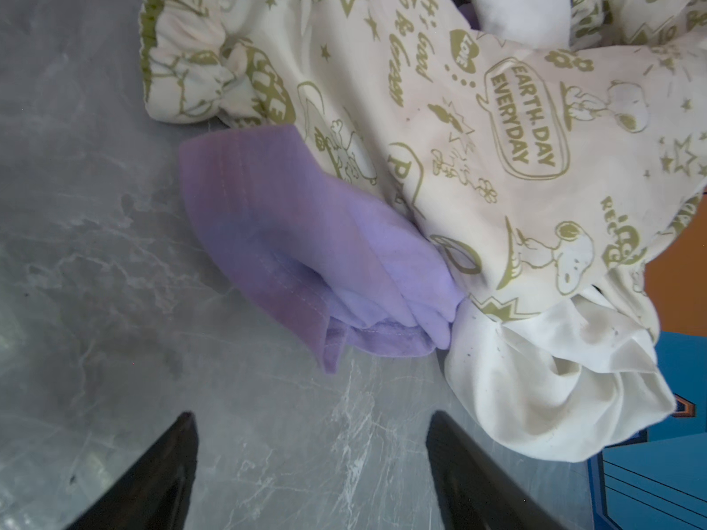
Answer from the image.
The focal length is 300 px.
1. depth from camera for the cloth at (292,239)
Looks like 0.107 m.
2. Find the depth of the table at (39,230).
Approximately 0.088 m.
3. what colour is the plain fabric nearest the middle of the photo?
light purple
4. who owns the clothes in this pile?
i can't tell who owns them from a photo.
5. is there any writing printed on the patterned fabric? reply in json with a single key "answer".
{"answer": "yes"}
